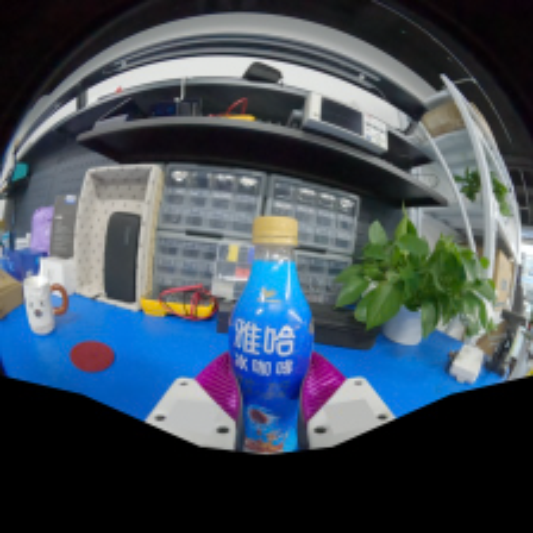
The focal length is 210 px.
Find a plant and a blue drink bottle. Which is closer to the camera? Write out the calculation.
Plant: at (403, 279), depth ≈ 33.3 cm
Blue drink bottle: at (270, 327), depth ≈ 9.7 cm
Compare the depths: 9.7 < 33.3
Closer: blue drink bottle
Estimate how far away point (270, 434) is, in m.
0.110
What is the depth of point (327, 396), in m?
0.081
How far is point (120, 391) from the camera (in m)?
0.177
